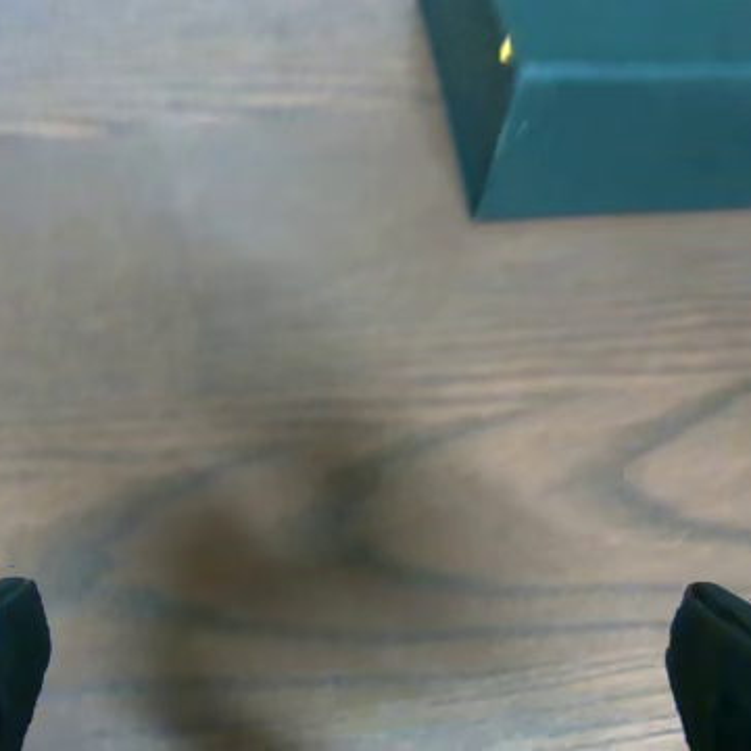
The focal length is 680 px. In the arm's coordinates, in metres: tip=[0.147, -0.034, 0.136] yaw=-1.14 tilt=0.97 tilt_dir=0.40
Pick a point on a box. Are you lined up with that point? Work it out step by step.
Box: at (637, 105)
Where the gripper would land if lowered straight down: (329, 695)
Error right in the picture ≈ 0.114 m
Error up in the picture ≈ 0.205 m
Picture right, in the arm's axes = (cos(yaw), sin(yaw)) = (cos(-1.14), sin(-1.14)) = (0.418, -0.909)
Picture up, in the arm's axes = (-sin(yaw), cos(yaw)) = (0.909, 0.418)
Move = error right · picture right + error up · picture up = 0.114 · (0.418, -0.909) + 0.205 · (0.909, 0.418) = (0.234, -0.018) m
New position = tip + move = (0.147, -0.034) + (0.234, -0.018) = (0.381, -0.052) m
Distance to move = √(0.234² + (-0.018)²) = 0.235 m
Lined up (within 0.02 m)? 0.235 ≥ 0.02, so no
